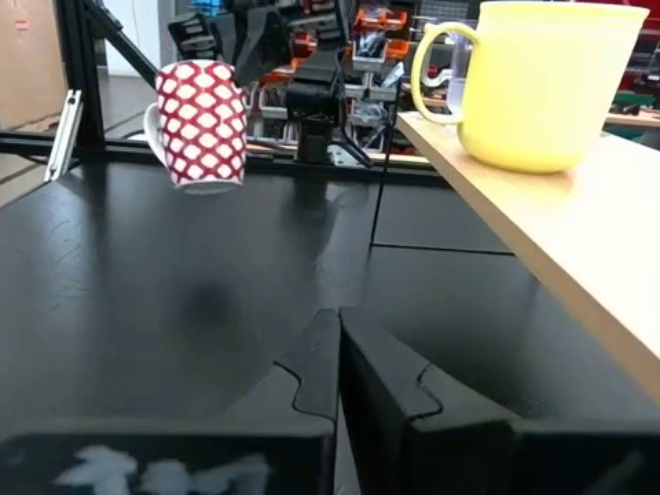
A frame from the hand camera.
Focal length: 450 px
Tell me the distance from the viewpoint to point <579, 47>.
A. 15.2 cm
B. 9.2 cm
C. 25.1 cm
C
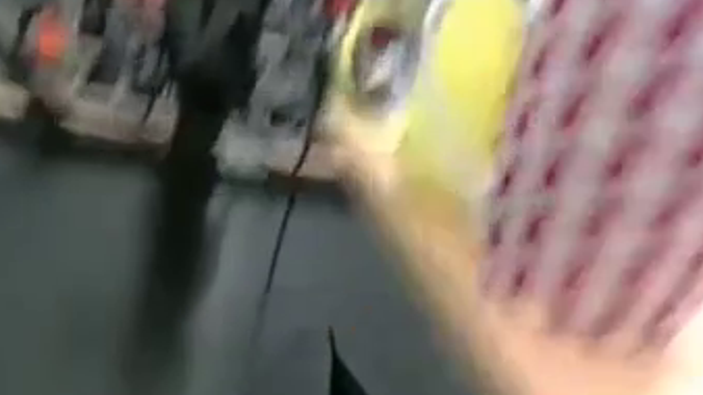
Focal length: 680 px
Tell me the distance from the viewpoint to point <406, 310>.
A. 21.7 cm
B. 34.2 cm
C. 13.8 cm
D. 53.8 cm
D
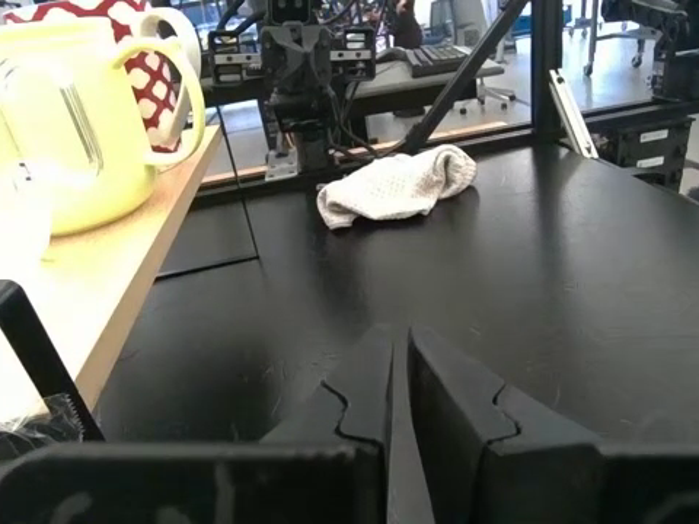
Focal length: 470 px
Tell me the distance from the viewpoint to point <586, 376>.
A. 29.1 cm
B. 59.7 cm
A
